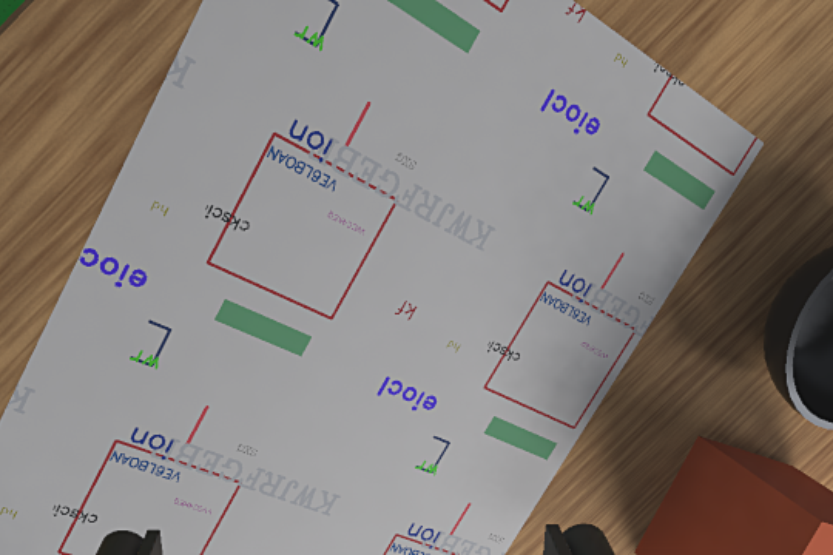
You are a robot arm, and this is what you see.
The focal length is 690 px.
the cube at 741,507 lateral offset from the jaws - Right: 16 centimeters.
point 230,523 lateral offset from the jaws - Left: 4 centimeters.
point 622,359 lateral offset from the jaws - Right: 11 centimeters.
vertical aim offset for the sheet of paper at 357,284, gripper frame - Up: 1 centimeter.
forward reach from fingertips to the sheet of paper at 357,284 - 13 centimeters.
